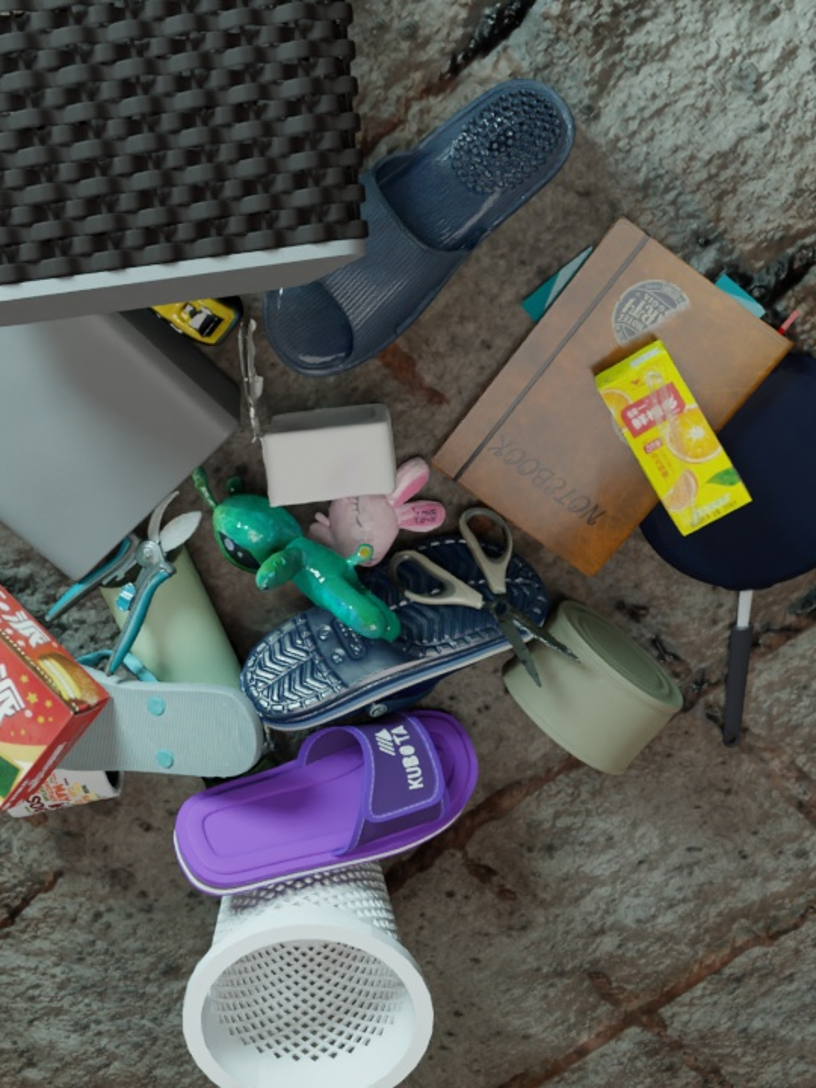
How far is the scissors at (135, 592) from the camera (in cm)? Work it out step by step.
Opposite edges: (44, 618), (177, 493)
Actual size parallel to the image plane: about 13.8 cm
Size in the image = sqrt((177 - 44)^2 + (618 - 493)^2) = 183 px
Focal length: about 1390 px
Depth = focal length * actual size / size in the image = 1390 * 13.8 / 183 = 104.8 cm
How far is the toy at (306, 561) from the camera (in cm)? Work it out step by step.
Opposite edges: (191, 478), (399, 635)
Actual size parallel to the image plane: about 19.6 cm
Size in the image = sqrt((399 - 191)^2 + (635 - 478)^2) = 261 px
Depth = focal length * actual size / size in the image = 1390 * 19.6 / 261 = 104.4 cm
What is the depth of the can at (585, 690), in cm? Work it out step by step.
Opposite edges: (551, 615), (672, 718)
Actual size parallel to the image plane: about 12.7 cm
Size in the image = sqrt((672 - 551)^2 + (718 - 615)^2) = 159 px
Depth = focal length * actual size / size in the image = 1390 * 12.7 / 159 = 111.0 cm
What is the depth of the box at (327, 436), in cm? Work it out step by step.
Opposite edges: (248, 321), (391, 492)
Actual size parallel to the image plane: about 16.5 cm
Size in the image = sqrt((391 - 248)^2 + (492 - 321)^2) = 223 px
Depth = focal length * actual size / size in the image = 1390 * 16.5 / 223 = 102.8 cm
